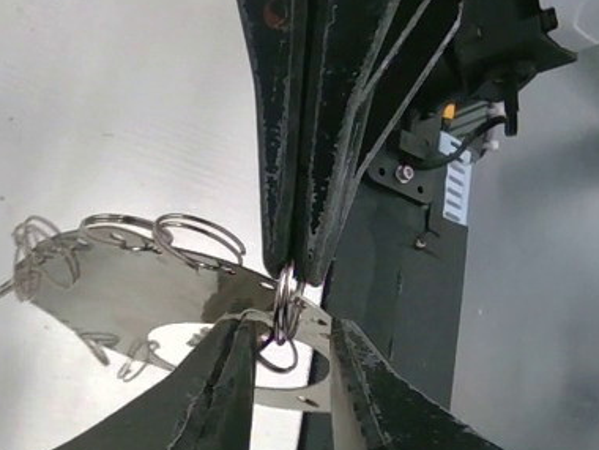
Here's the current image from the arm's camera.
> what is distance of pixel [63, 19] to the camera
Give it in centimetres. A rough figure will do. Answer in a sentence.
Its depth is about 40 cm.
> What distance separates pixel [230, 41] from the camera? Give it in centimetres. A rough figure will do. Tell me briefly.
Maybe 47 cm.
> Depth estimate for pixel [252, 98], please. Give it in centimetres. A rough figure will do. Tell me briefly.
Roughly 47 cm from the viewpoint.
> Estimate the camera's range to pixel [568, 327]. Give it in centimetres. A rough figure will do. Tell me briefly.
63 cm, roughly.
